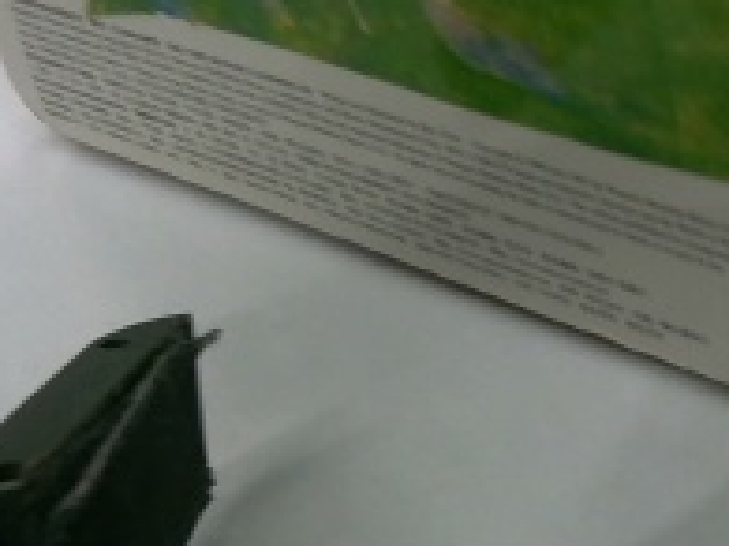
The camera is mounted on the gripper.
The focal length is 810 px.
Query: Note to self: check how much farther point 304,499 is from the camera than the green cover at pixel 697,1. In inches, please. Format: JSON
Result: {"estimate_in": 1.2}
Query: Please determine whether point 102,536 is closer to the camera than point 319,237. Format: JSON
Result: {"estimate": true}
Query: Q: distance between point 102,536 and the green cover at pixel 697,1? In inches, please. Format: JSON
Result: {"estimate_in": 3.0}
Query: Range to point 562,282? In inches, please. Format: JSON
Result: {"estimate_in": 4.5}
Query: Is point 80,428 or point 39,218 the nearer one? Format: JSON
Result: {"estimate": "point 80,428"}
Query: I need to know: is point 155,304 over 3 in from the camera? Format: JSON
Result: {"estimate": true}
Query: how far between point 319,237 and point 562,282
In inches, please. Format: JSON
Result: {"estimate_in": 1.7}
